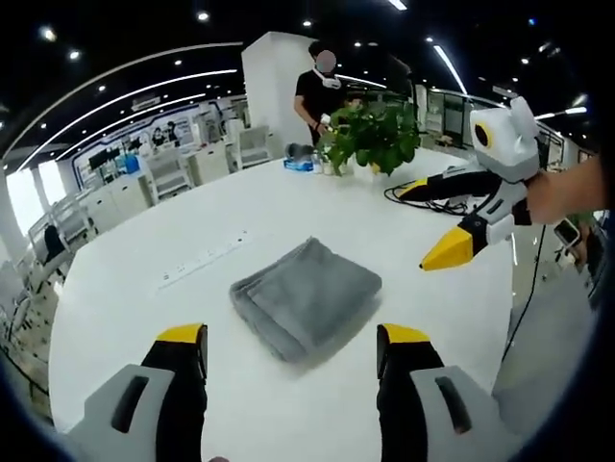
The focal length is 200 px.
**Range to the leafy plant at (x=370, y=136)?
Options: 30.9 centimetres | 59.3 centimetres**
59.3 centimetres

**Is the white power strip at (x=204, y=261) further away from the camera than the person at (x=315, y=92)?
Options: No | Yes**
No

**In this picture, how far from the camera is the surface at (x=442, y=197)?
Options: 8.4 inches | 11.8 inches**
8.4 inches

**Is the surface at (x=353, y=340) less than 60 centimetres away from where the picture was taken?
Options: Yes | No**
Yes

